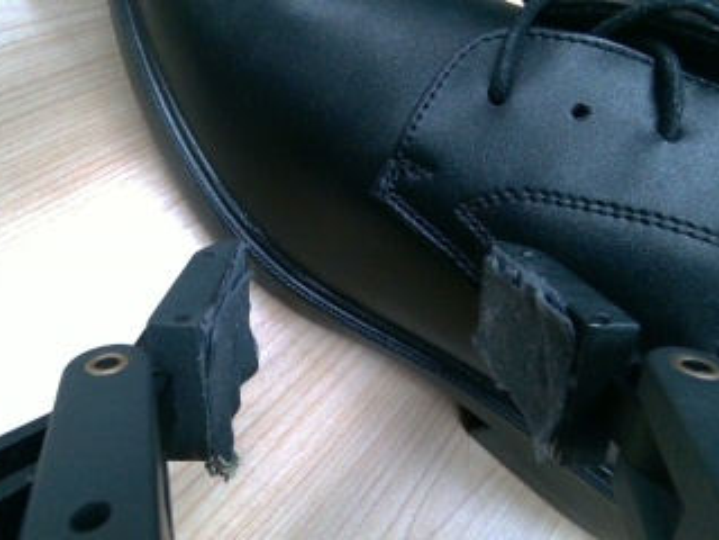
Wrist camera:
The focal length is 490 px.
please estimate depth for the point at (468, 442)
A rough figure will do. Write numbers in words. One hundred sixty-six millimetres
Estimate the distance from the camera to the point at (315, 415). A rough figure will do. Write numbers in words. One hundred fifty millimetres
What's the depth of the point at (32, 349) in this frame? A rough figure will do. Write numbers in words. One hundred twenty-six millimetres
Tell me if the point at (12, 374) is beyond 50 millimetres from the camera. Yes
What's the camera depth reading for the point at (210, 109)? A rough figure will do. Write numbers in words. One hundred thirty-six millimetres
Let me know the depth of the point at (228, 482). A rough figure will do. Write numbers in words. One hundred thirty-four millimetres
